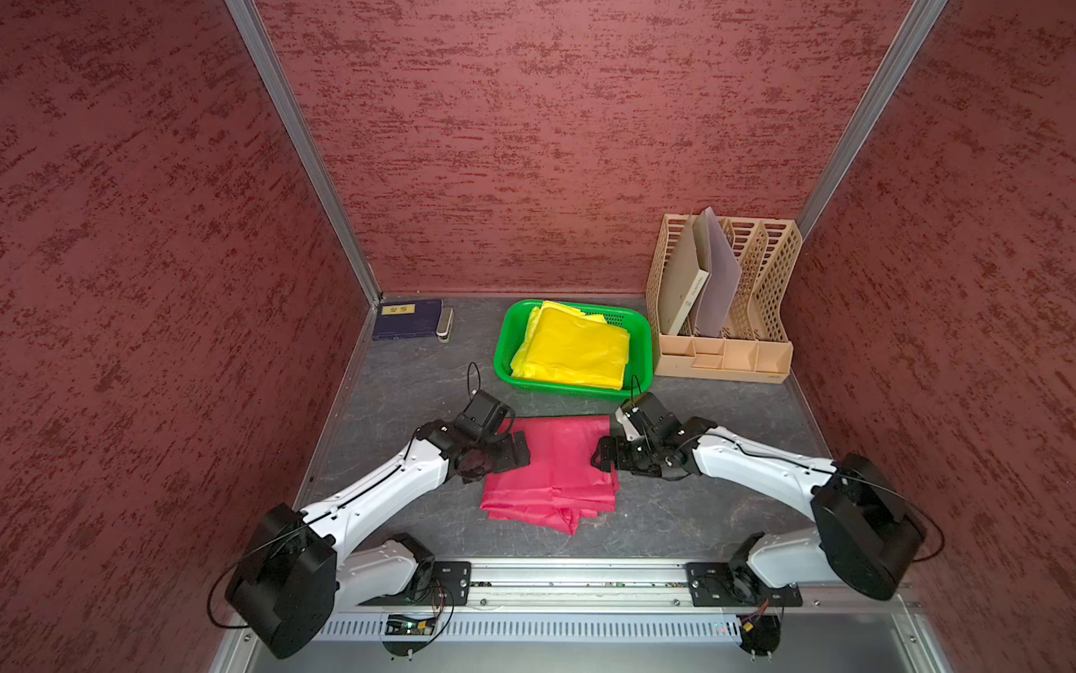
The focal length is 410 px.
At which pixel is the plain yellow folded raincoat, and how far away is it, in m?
(562, 344), 1.020 m
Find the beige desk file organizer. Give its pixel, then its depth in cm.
(756, 346), 101.0 cm
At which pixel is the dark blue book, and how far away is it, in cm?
(408, 318), 116.9 cm
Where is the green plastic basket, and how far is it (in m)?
(627, 316), 1.065 m
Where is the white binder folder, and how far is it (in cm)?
(678, 298), 96.7 cm
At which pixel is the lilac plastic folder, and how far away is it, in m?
(724, 276), 0.950 m
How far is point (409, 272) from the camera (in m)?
1.206
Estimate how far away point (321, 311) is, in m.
0.990
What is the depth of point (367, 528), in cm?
47.4
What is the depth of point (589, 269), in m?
1.194
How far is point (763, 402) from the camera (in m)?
1.011
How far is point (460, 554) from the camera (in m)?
0.790
